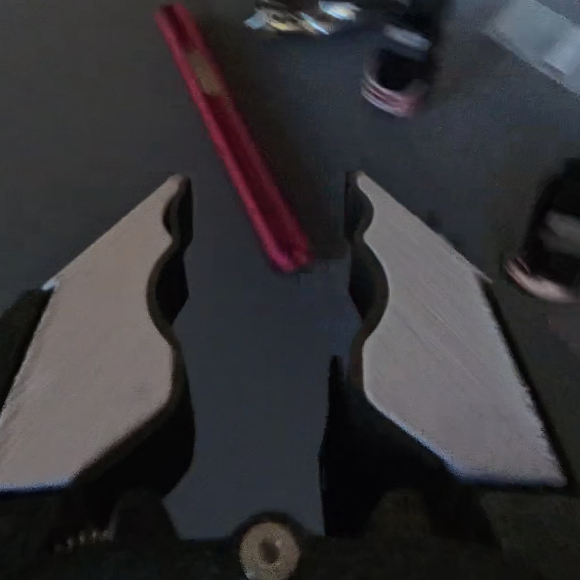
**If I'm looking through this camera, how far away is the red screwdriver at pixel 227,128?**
23.6cm

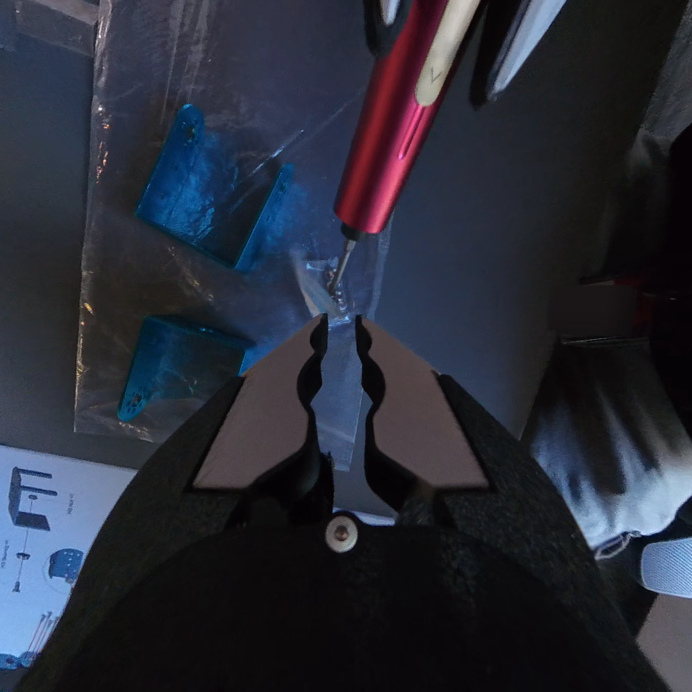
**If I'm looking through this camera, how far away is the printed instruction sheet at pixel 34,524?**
18.9cm

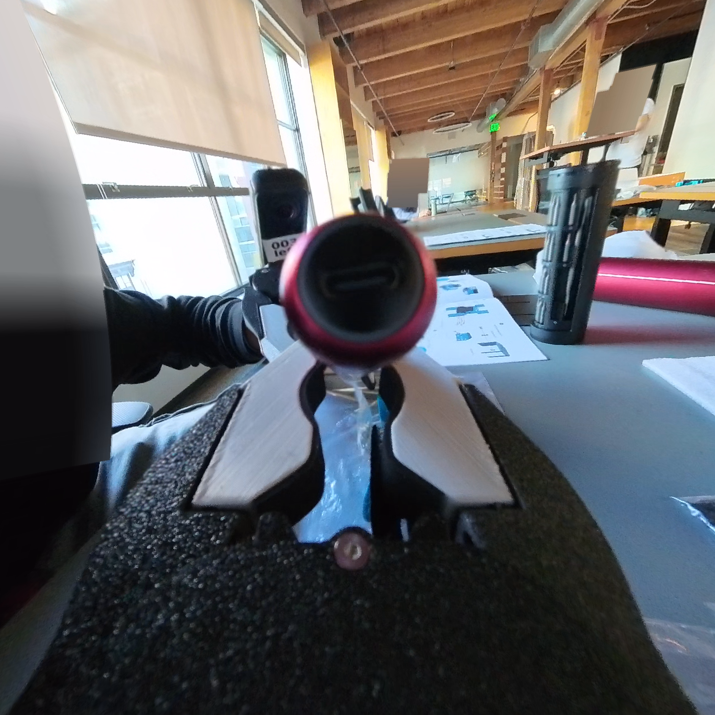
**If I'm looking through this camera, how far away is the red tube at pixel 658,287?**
37.9cm

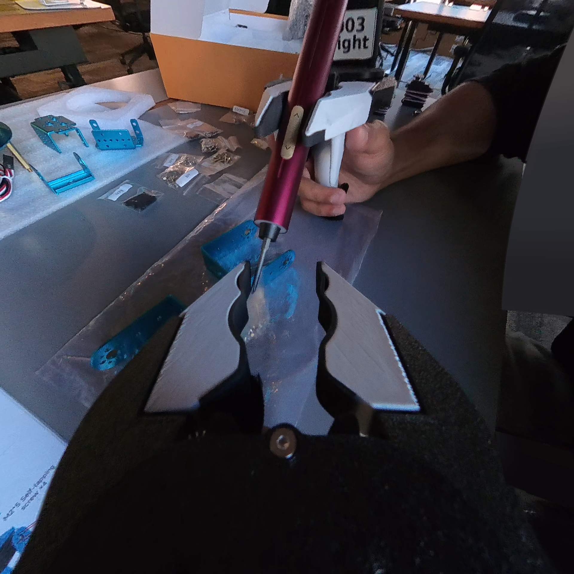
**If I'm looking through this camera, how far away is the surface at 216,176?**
31.4cm

